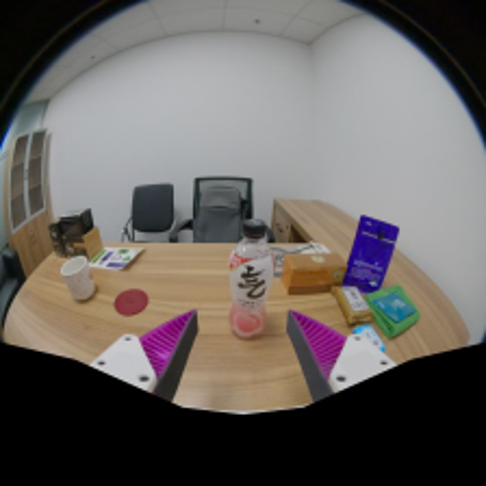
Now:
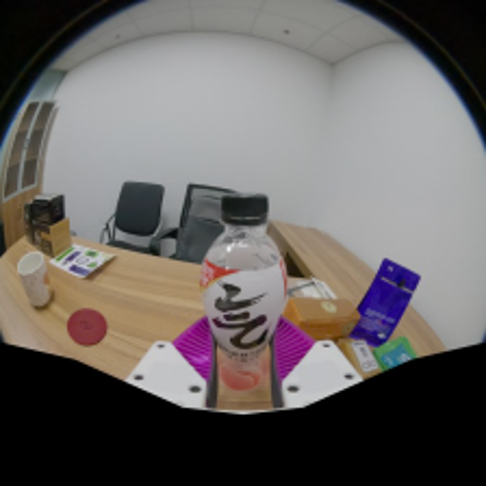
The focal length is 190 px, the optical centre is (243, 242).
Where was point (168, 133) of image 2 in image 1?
[166, 135]
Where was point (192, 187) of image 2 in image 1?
[198, 181]
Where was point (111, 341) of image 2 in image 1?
[153, 307]
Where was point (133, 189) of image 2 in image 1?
[144, 192]
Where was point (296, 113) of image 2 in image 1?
[282, 96]
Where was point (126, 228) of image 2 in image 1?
[144, 228]
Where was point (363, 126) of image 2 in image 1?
[346, 99]
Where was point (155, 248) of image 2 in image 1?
[175, 240]
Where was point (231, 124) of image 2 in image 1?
[223, 117]
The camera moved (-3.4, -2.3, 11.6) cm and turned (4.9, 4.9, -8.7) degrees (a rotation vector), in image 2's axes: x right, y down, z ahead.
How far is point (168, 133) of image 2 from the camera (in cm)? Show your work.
In image 1: (166, 135)
Lens distortion: too large to triangulate
Estimated depth ≈ 128.3 cm
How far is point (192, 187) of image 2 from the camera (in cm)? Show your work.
In image 1: (198, 181)
Lens distortion: small
Corrected for the turn = (198, 181) rotated by (-4.9, -4.9, 8.7) degrees = (190, 190)
Disparity in y = 190 - 187 = 3 px, too small to triangulate
Estimated depth ≈ 118.1 cm
